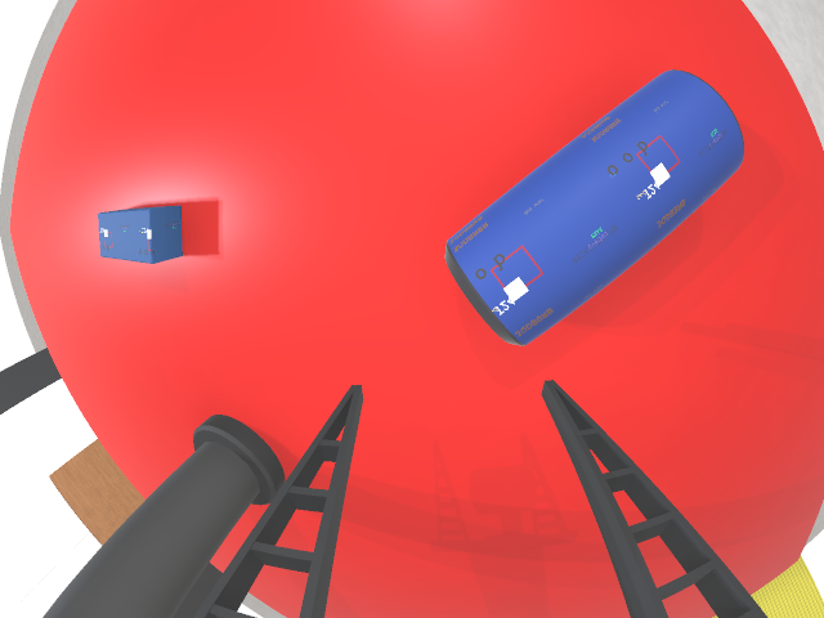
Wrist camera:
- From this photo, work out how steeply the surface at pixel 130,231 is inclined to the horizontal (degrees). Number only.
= 0
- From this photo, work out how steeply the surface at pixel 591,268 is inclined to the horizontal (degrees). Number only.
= 23
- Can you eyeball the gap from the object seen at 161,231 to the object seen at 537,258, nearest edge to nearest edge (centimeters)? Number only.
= 18.4
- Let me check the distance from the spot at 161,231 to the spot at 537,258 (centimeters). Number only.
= 21.9
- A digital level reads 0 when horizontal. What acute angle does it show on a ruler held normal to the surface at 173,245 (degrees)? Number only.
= 0
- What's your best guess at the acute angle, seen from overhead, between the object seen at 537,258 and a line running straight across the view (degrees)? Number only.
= 41
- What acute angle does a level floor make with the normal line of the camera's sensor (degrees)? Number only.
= 69
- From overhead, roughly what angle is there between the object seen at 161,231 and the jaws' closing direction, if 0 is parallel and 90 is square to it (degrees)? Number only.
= 6
